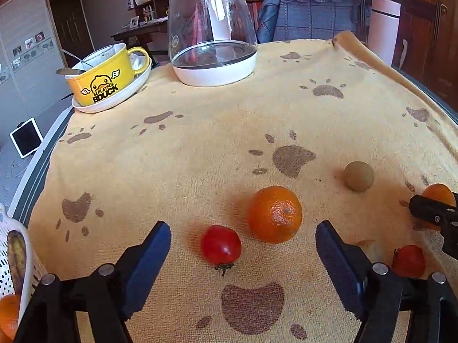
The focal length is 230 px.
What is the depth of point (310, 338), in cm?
10.7
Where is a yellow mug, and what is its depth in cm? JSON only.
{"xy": [104, 80], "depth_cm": 31.0}
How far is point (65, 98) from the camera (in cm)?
157.3
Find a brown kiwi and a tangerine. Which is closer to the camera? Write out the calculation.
Brown kiwi: at (359, 175), depth ≈ 17.2 cm
Tangerine: at (275, 214), depth ≈ 14.2 cm
Comparison: 14.2 < 17.2
Answer: tangerine
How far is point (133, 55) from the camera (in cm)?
37.9
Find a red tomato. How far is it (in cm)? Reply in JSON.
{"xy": [221, 244], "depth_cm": 13.7}
